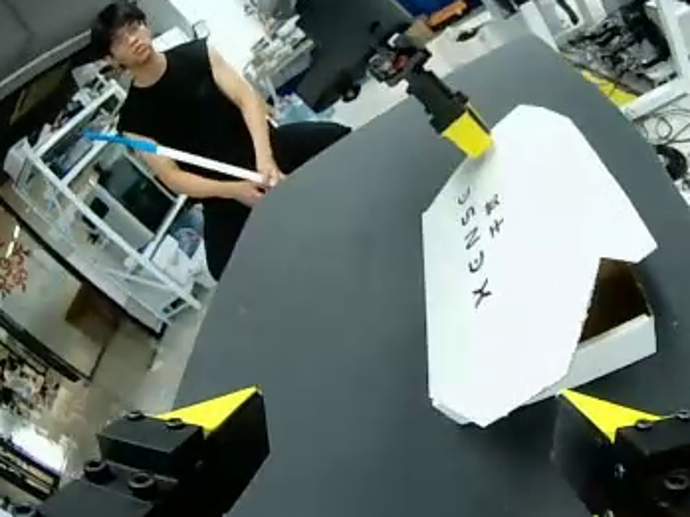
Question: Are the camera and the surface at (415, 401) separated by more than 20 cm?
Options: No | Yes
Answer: Yes

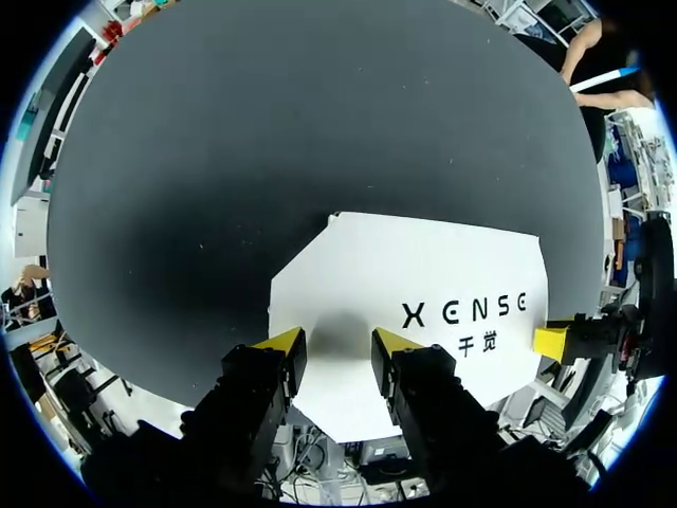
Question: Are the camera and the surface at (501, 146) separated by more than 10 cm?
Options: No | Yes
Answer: Yes

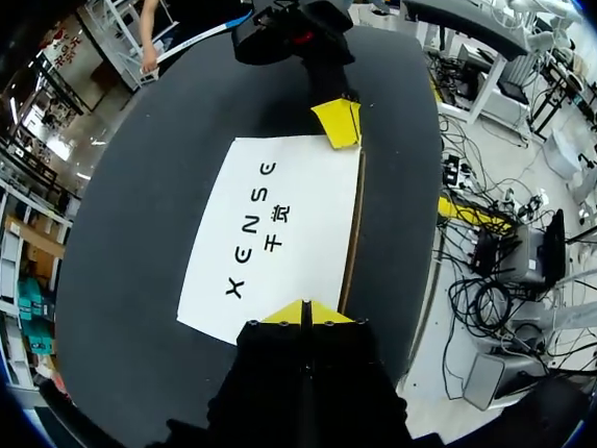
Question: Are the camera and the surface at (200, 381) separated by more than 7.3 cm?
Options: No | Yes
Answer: Yes

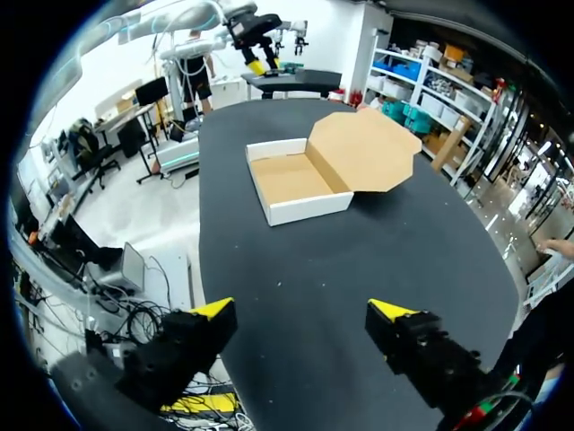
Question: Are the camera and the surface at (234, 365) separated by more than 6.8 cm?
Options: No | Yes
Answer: Yes

